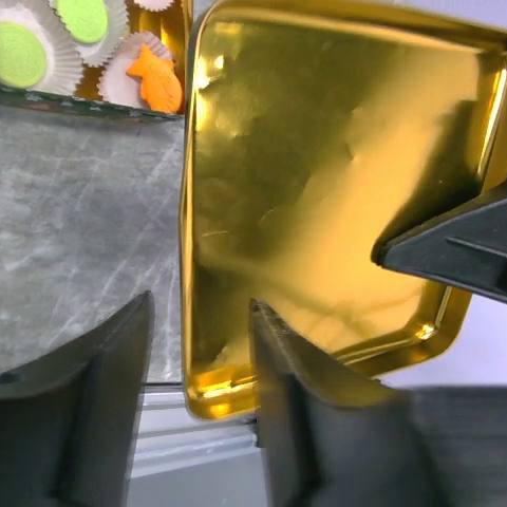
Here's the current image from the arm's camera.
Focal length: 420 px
Q: If you're looking at the lid in the image and want to look at the fish-shaped cookie next, which way do you shift your gaze, left or right?
A. right B. left
A: B
Q: To approach the fish-shaped cookie from the side facing the lid, do I come in from the right or left, in the camera view?
A. left B. right
A: B
Q: Which statement about distance from the camera is true: the lid is nearer or the fish-shaped cookie is nearer?
A. the lid is nearer B. the fish-shaped cookie is nearer
A: A
